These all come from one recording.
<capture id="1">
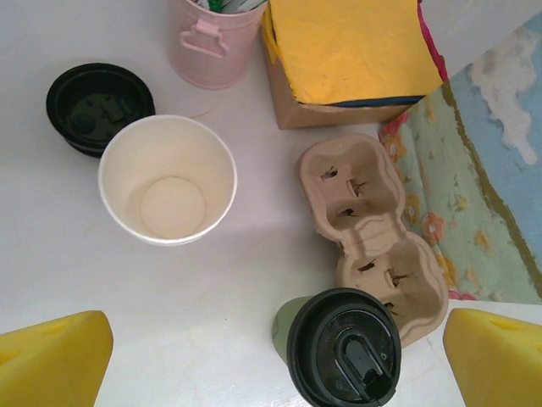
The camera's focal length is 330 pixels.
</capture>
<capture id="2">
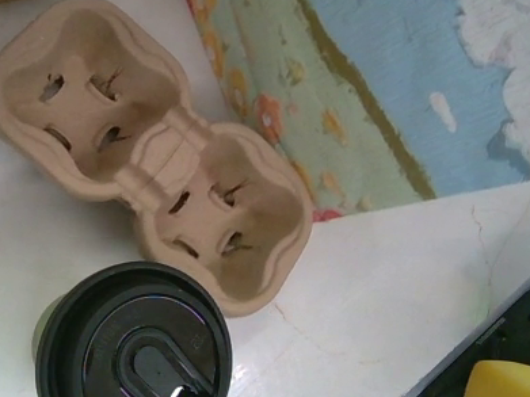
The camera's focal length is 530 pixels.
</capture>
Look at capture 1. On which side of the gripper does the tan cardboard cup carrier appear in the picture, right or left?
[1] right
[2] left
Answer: [1] right
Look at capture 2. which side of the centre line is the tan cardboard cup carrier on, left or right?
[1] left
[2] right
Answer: [1] left
